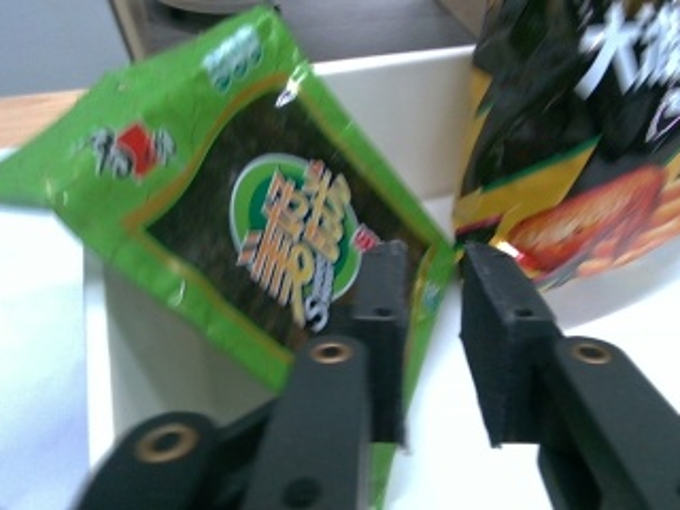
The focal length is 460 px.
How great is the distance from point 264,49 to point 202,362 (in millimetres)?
111

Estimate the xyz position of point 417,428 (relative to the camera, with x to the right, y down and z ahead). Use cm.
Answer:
(2.9, 6.5, 17.1)

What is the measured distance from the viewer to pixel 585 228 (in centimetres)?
15.2

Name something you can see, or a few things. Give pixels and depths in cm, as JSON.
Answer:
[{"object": "green seaweed snack packet", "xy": [253, 213], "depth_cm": 13.8}, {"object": "orange-and-black chips bag", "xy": [623, 137], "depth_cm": 13.2}]

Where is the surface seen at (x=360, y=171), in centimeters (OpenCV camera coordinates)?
(0.8, -3.0, 16.7)

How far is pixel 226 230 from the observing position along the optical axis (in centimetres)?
13.1

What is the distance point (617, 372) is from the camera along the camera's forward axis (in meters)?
0.061

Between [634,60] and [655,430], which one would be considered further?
[634,60]

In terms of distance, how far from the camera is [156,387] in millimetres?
130

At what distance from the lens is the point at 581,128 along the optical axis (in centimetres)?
13.1

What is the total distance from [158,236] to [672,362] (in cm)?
21.0

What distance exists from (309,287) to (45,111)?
0.917ft

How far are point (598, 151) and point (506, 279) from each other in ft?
0.249

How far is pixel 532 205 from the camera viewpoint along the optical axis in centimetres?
15.5

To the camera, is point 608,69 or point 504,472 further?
point 504,472

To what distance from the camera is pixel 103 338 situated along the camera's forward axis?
4.31 inches

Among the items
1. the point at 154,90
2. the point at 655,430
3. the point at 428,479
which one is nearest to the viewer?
the point at 655,430

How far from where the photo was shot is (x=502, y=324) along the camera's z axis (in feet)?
0.244
